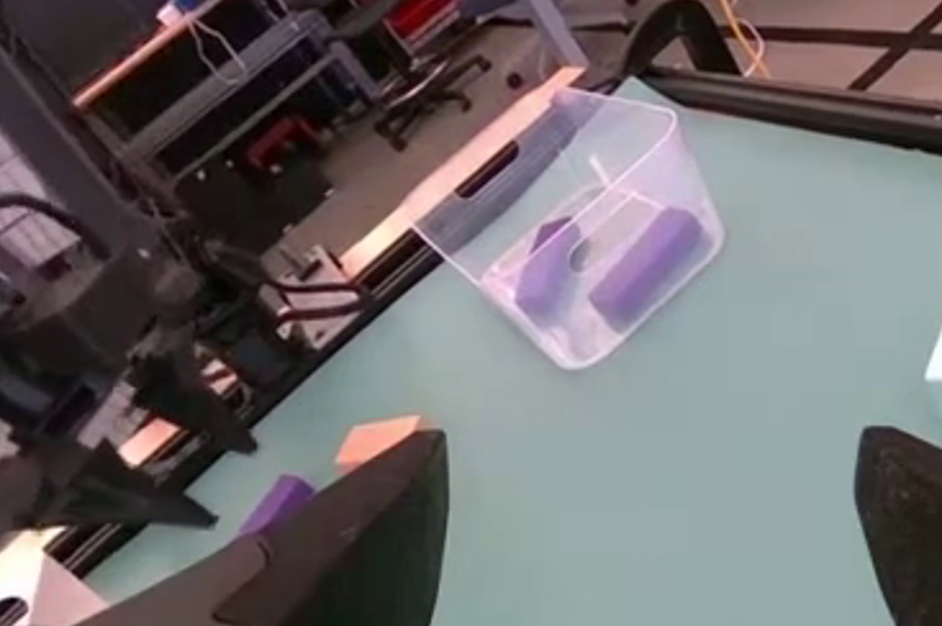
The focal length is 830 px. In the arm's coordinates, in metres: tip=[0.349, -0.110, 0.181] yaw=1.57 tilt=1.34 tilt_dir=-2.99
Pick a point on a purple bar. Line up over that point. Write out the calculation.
Purple bar: at (630, 288)
Spot straight below the gripper: below the picture
Error right in the picture: about -0.074 m
Error up in the picture: about 0.298 m
Picture right, in the arm's axes = (cos(yaw), sin(yaw)) = (cos(1.57), sin(1.57)) = (0.001, 1.000)
Picture up, in the arm's axes = (-sin(yaw), cos(yaw)) = (-1.000, 0.001)
Move = error right * picture right + error up * picture up = -0.074 * (0.001, 1.000) + 0.298 * (-1.000, 0.001) = (-0.298, -0.074) m
Target = tip + move = (0.349, -0.110) + (-0.298, -0.074) = (0.051, -0.184) m
Distance to move = sqrt((-0.298)^2 + (-0.074)^2) = 0.307 m
Already lined up (within 0.02 m)? 0.307 >= 0.02, so no
